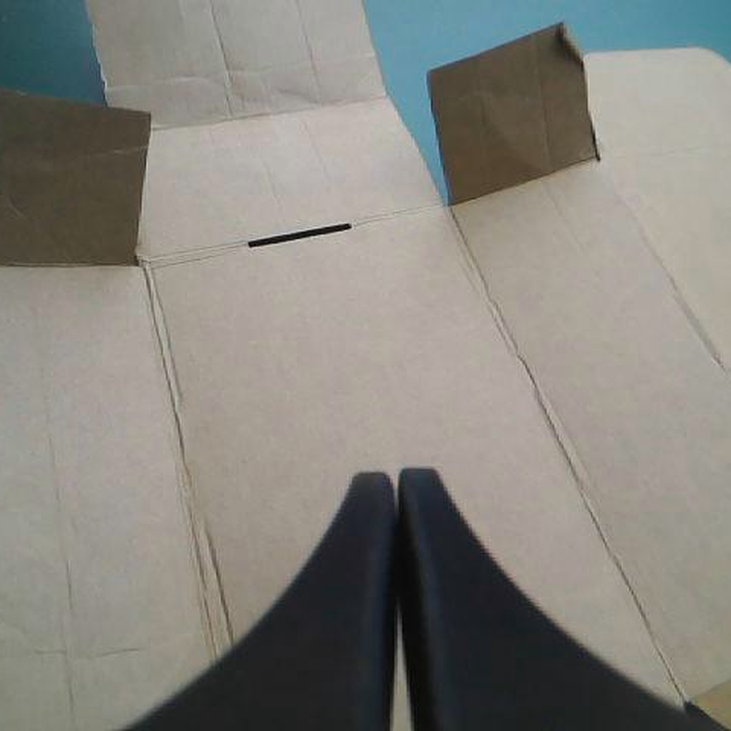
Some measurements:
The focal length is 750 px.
Question: What left-right shift would put the TCP in line with the box at pixel x=303, y=381 in centimeters? Tell me briefly.
Answer: About 4.2 cm left, I think.

Question: After going 20 cm forward, am I still short of the box at pixel x=303, y=381? Yes or no?
Answer: Yes

